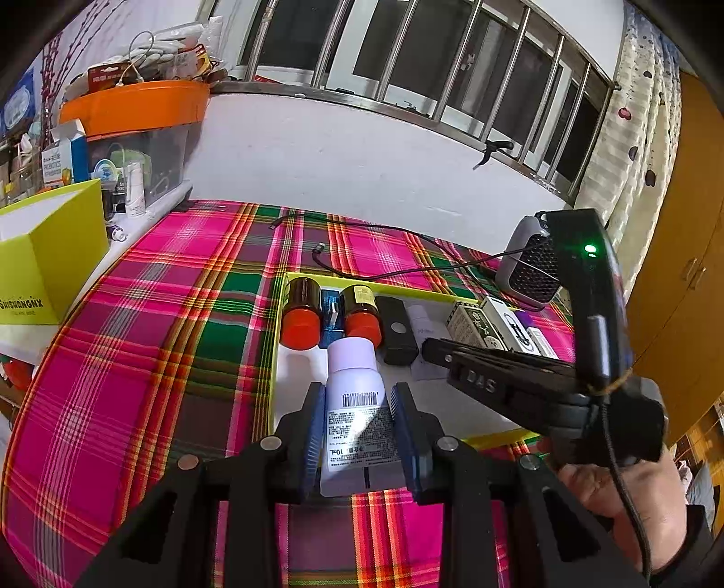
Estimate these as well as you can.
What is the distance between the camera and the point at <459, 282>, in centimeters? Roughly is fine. 38
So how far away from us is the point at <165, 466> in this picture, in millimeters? 117
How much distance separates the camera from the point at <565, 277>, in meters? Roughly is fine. 0.10
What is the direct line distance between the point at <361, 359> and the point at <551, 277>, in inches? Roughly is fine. 15
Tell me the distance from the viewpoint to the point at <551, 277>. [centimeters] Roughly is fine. 35
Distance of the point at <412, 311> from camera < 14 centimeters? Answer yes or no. No
